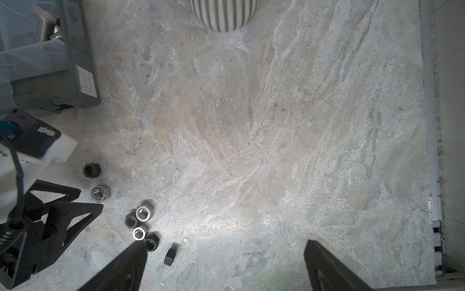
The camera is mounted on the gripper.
Operator: Which half of a non-mirrored copy of this photo contains the screw at x=45, y=27, right or left?
Robot: left
Operator: If I nudge the screw at x=45, y=27 closer to the nuts at x=131, y=221, which way does it travel in the photo, left or right?
Robot: right
Operator: If the image is covered over from the top downward, is the screw at x=45, y=27 hidden before the nuts at x=131, y=221?
Robot: yes
